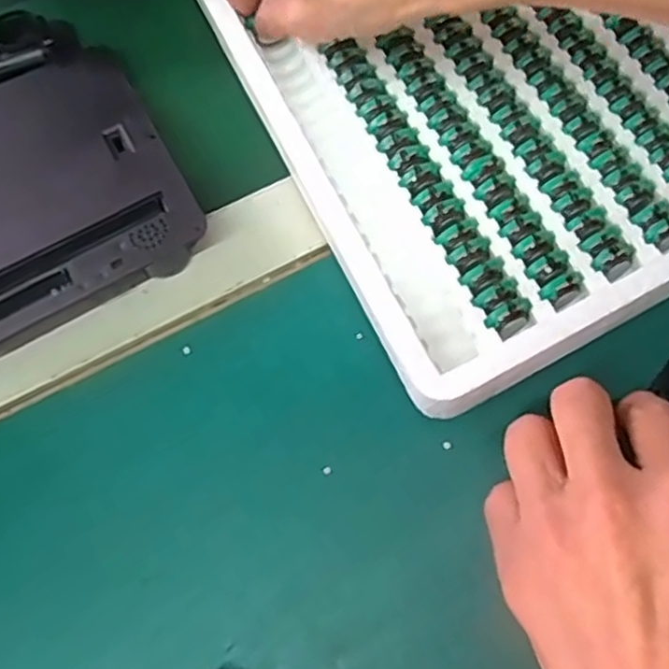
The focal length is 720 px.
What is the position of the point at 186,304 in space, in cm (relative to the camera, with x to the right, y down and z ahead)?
(-6.1, -1.5, 32.5)

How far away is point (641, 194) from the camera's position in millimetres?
281

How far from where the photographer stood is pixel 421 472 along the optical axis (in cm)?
29.4

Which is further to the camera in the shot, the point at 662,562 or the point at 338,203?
the point at 338,203

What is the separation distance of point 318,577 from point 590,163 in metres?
0.20

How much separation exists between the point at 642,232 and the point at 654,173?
3.0 centimetres

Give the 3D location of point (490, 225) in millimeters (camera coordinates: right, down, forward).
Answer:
(64, -45, 287)

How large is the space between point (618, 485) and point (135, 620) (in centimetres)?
18.2

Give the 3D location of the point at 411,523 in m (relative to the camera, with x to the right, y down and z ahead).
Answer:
(0.031, 0.071, 0.290)

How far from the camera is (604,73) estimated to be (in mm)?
305

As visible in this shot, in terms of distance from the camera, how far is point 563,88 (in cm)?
30.3

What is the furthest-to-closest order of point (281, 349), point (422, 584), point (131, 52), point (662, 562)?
point (131, 52) > point (281, 349) > point (422, 584) > point (662, 562)

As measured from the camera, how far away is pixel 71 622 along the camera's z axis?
0.976 feet

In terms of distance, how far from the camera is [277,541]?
29.4cm

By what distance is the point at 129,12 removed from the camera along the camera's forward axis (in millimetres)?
371

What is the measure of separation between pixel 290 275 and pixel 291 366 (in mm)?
42

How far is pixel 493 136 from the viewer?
0.30 meters

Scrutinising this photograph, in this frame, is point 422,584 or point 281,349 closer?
point 422,584

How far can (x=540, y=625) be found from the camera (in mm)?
224

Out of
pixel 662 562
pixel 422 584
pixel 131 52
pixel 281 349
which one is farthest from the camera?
pixel 131 52

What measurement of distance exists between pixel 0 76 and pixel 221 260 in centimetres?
14.6

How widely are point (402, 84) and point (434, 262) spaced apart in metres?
0.09

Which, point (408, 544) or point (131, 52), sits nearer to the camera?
point (408, 544)
